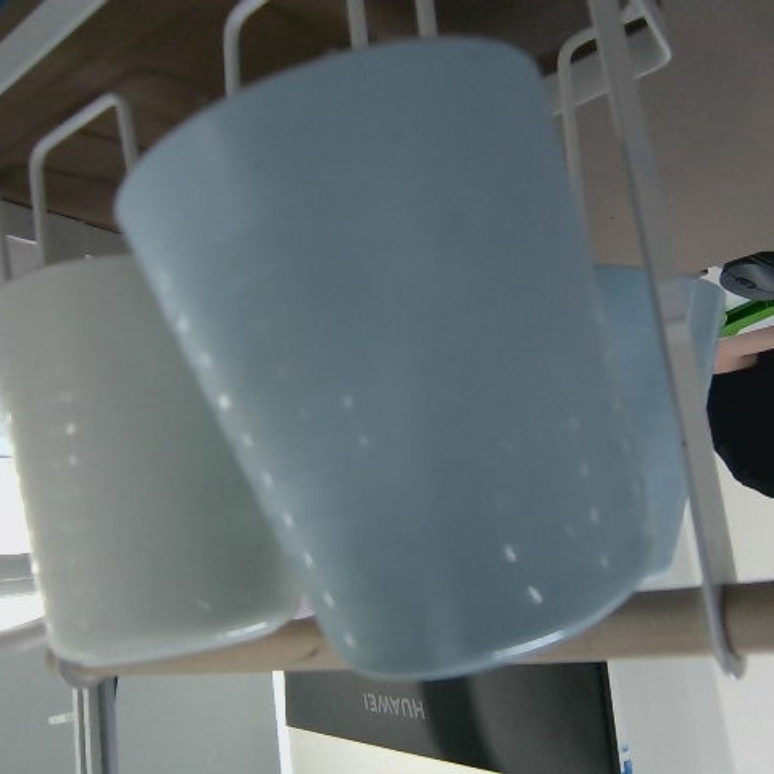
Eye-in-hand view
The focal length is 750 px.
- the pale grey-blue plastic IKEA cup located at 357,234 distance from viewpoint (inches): 4
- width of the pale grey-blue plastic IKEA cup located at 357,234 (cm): 7
